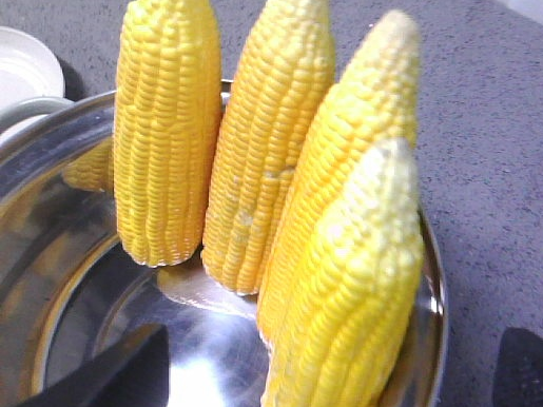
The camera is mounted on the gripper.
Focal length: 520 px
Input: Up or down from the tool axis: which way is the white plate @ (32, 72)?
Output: up
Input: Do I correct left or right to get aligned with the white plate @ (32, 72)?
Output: left
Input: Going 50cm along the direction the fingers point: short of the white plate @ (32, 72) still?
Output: no
